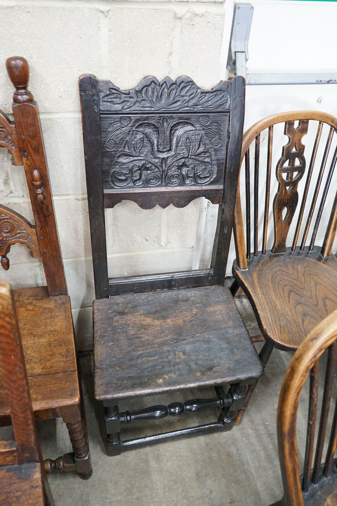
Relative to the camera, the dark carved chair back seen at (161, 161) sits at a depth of 139 centimetres.
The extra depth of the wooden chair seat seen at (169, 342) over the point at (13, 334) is 52 centimetres.
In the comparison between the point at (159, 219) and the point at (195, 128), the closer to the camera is the point at (195, 128).
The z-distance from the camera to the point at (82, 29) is 126 centimetres.
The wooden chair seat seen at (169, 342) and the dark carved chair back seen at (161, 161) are 51 centimetres apart.
